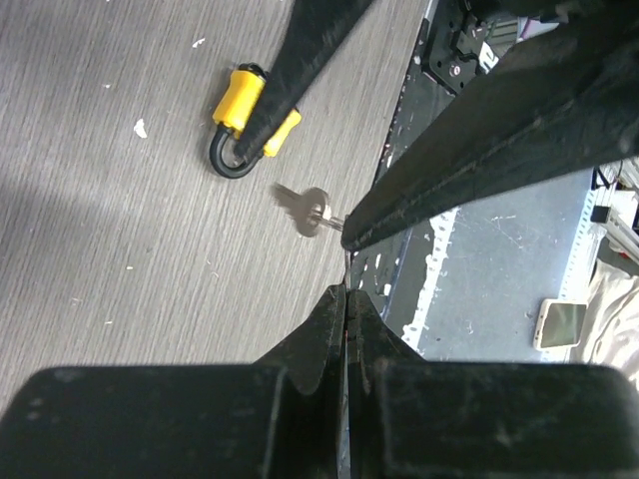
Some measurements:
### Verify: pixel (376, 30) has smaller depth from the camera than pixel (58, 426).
No.

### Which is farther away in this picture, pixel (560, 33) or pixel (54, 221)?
Pixel (54, 221).

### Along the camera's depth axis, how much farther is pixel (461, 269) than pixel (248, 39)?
19.5cm.

